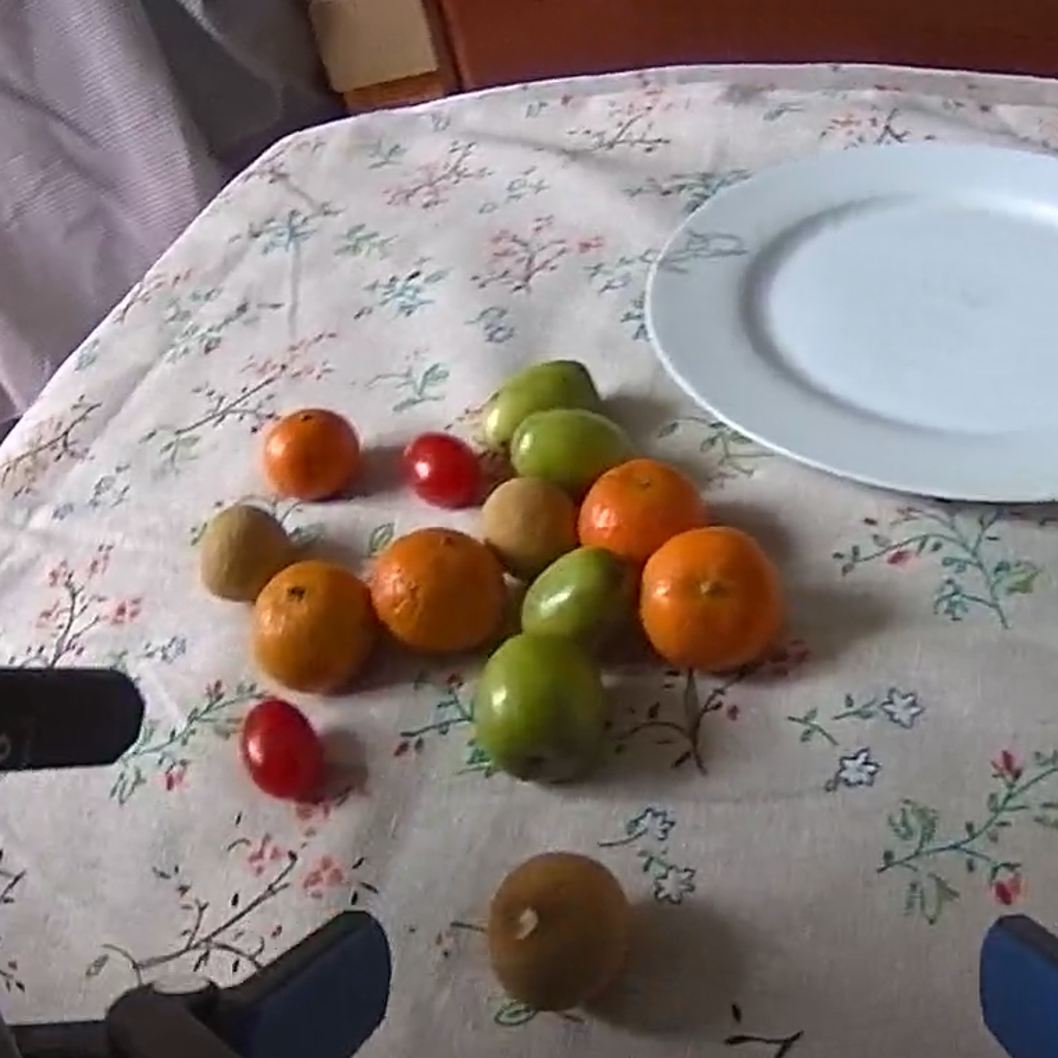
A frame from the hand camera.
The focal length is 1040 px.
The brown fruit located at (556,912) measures 1.0in across.
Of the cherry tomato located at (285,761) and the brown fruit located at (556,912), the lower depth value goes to the brown fruit.
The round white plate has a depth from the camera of 12.2in.
